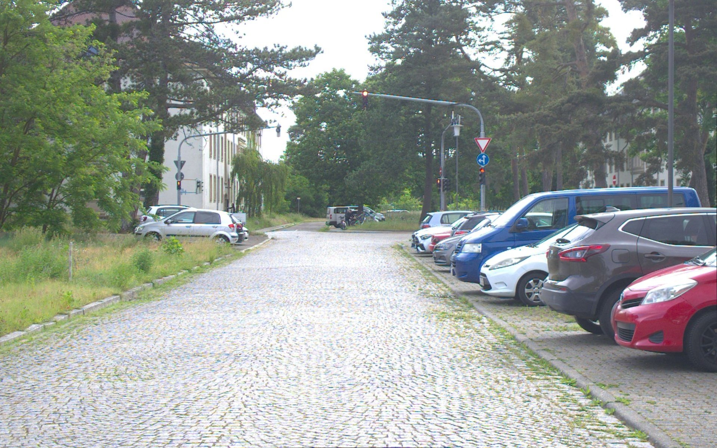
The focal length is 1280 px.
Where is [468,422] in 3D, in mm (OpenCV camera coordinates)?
(812, 1465, 9287)

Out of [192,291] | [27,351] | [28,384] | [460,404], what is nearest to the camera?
[460,404]

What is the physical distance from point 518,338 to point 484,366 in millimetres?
3349

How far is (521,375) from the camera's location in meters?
12.5

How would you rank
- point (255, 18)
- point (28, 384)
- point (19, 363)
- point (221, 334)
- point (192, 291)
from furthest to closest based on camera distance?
point (255, 18) > point (192, 291) > point (221, 334) > point (19, 363) > point (28, 384)

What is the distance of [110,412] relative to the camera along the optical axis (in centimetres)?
970

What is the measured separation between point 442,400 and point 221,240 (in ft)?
113

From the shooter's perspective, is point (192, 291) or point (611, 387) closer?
point (611, 387)

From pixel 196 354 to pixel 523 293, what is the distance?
9104mm

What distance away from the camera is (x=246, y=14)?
224 feet

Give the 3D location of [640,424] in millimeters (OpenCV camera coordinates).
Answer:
(2107, 1512, 9481)

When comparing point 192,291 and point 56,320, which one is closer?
point 56,320

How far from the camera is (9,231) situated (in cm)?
4603

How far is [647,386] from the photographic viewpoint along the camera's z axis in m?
11.6

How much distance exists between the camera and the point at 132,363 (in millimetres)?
12751

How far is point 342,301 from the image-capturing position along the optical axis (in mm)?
21085

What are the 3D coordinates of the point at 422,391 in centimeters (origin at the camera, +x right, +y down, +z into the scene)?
(57, 145, 1089)

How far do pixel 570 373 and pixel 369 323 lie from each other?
16.2ft

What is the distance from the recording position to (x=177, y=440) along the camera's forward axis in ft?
27.3

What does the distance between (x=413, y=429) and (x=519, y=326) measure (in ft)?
29.0

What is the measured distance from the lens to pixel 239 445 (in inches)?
324

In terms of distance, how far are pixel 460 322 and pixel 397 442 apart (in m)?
10.2
